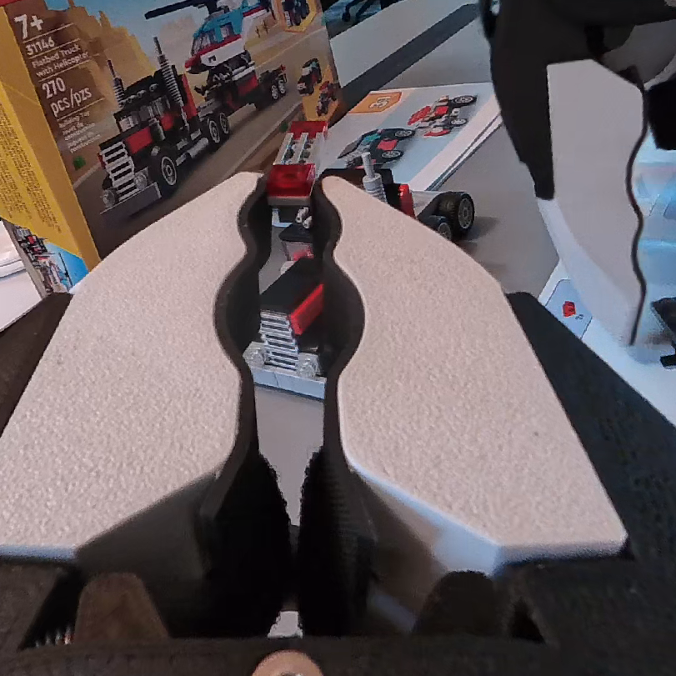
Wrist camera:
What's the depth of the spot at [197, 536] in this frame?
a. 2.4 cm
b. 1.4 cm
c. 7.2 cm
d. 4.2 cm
c

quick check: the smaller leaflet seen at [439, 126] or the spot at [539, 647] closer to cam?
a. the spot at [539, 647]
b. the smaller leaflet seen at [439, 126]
a

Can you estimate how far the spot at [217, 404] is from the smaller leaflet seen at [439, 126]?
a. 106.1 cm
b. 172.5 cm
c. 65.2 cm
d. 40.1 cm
d

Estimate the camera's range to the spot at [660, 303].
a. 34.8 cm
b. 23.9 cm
b

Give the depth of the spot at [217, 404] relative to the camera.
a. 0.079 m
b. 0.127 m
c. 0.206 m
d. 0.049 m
a

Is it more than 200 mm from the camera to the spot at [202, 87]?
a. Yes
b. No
a

